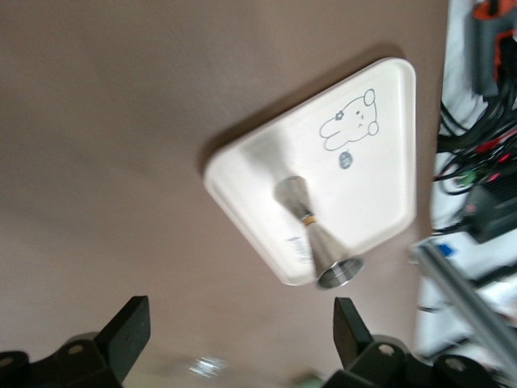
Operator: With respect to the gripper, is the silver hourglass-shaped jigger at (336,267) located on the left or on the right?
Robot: Right
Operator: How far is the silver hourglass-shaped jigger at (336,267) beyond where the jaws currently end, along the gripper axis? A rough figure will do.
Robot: 112 mm
